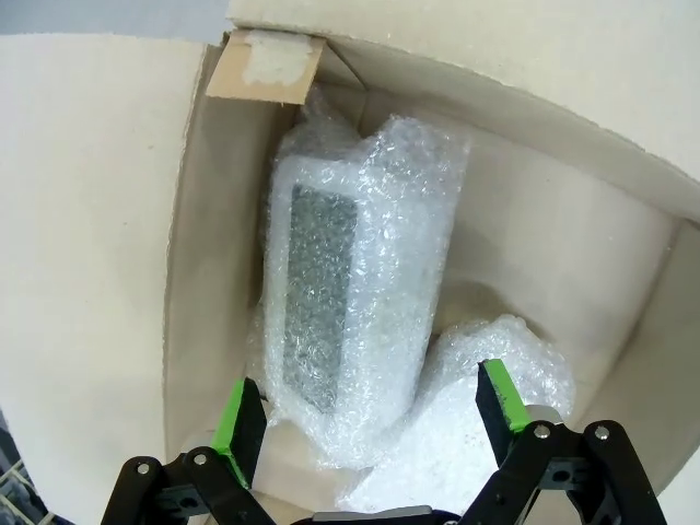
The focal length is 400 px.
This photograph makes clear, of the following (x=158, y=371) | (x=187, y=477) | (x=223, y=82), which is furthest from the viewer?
(x=158, y=371)

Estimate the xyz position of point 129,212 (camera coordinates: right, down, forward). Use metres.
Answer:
(-0.081, -0.020, 0.130)

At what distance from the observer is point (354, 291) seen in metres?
0.157

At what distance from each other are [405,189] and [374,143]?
0.81 inches

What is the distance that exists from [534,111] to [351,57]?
6.4 centimetres

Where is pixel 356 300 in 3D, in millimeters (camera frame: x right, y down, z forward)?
(3, 14, 157)

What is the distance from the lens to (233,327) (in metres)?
0.229

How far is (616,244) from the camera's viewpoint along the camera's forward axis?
197 millimetres

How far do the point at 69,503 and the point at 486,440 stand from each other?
30.9cm

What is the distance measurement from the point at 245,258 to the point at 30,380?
0.487 feet

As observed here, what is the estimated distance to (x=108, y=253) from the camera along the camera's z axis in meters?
0.136

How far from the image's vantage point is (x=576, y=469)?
0.082 m

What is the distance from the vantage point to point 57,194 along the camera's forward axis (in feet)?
0.416

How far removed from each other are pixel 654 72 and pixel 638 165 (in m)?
0.041

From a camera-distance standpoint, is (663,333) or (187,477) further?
(663,333)

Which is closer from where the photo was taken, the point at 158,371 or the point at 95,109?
the point at 95,109

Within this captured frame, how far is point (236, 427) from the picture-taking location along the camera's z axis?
111 millimetres

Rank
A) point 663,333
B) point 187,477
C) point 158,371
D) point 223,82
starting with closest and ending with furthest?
point 187,477 → point 223,82 → point 158,371 → point 663,333

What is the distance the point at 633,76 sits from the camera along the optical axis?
0.280 feet

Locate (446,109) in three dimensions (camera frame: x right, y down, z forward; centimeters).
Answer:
(4.7, -7.4, 17.4)

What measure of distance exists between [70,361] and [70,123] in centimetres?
11.4

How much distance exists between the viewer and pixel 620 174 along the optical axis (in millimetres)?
147

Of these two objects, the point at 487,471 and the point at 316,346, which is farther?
the point at 487,471
